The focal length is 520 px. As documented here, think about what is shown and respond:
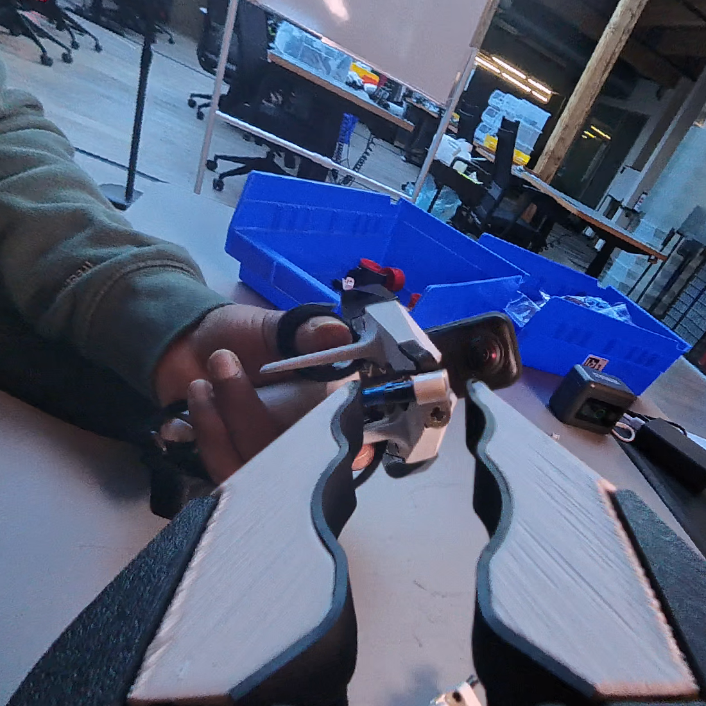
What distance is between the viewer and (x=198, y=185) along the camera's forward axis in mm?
2596

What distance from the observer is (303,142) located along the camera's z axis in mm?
3209

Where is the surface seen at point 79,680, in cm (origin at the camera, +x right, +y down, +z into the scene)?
(-3.3, 4.1, 6.3)

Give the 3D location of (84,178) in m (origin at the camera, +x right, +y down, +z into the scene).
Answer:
(-0.164, -0.102, 0.377)

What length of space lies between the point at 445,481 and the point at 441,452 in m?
0.038

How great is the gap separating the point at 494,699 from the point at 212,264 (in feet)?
1.823

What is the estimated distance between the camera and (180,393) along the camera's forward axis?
294 millimetres

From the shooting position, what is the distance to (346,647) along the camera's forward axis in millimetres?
67

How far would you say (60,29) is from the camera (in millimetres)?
4756

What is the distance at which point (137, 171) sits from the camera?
300.0 cm

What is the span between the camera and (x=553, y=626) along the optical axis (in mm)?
62

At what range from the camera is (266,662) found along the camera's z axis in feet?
0.202

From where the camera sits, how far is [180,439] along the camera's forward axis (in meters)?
0.261

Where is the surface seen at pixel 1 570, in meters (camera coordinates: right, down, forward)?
(-0.143, 0.093, 0.222)
